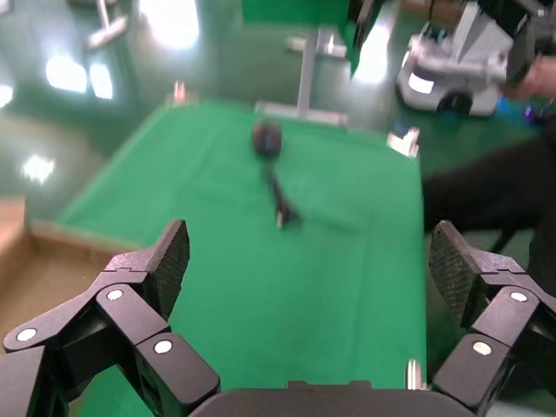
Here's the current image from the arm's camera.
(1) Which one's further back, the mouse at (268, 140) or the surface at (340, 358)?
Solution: mouse at (268, 140)
